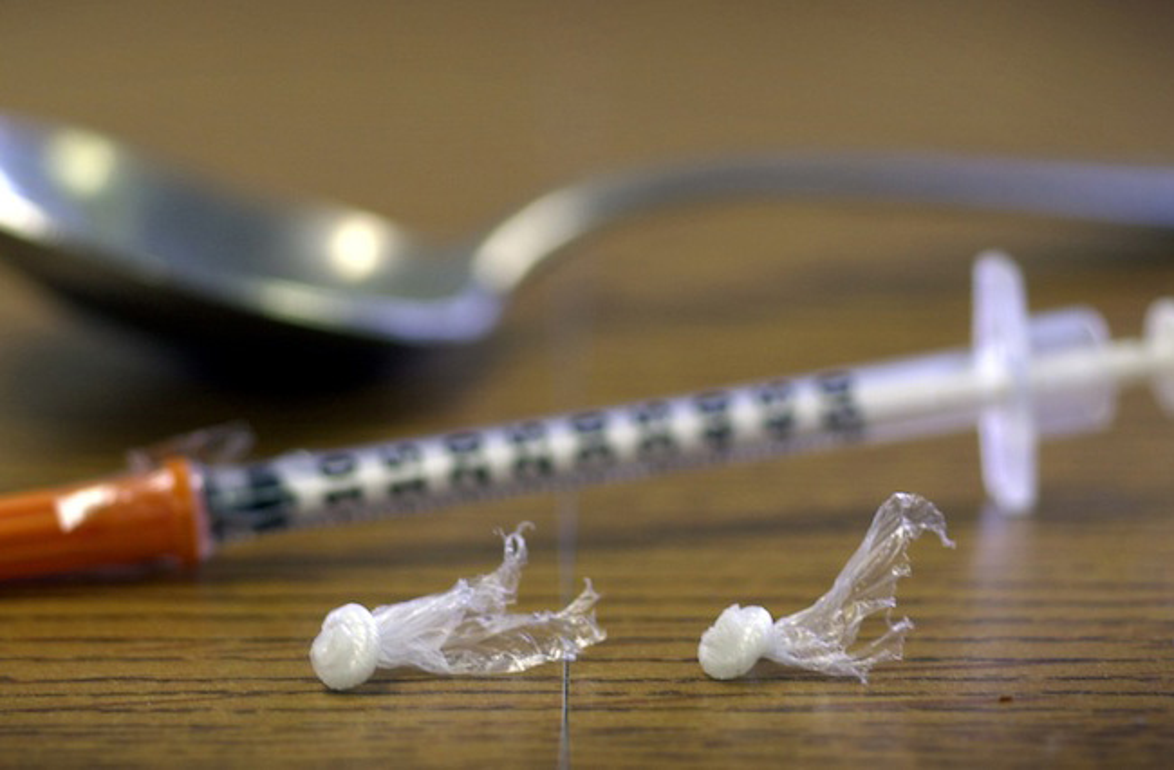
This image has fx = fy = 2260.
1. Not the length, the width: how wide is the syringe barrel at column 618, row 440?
Approx. 0.2 inches.
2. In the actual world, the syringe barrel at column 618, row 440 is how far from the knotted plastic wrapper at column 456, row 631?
Approx. 1.3 inches.
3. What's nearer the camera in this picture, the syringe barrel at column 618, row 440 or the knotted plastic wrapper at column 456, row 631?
The knotted plastic wrapper.
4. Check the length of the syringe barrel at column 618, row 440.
Approx. 3.1 inches.
